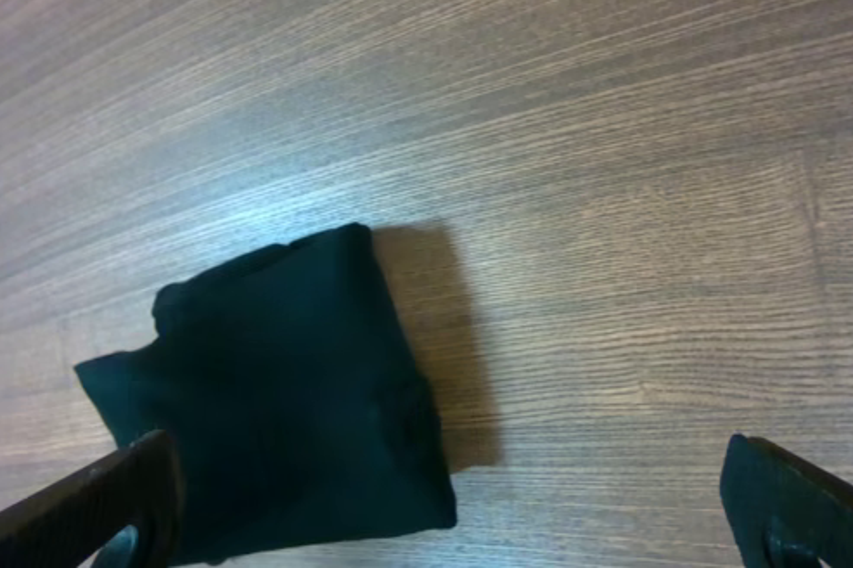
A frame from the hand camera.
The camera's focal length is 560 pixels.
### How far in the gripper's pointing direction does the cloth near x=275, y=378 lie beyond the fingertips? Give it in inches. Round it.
6 inches

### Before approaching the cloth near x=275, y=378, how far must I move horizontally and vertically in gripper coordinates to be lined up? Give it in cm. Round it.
left: 9 centimetres, down: 10 centimetres

